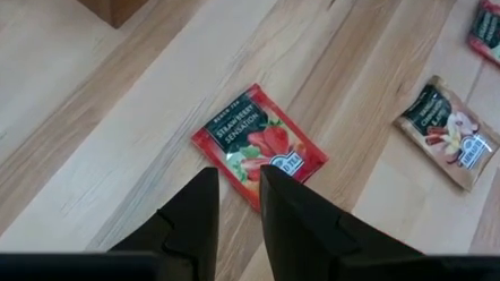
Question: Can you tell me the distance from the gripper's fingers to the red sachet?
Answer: 14.7 cm.

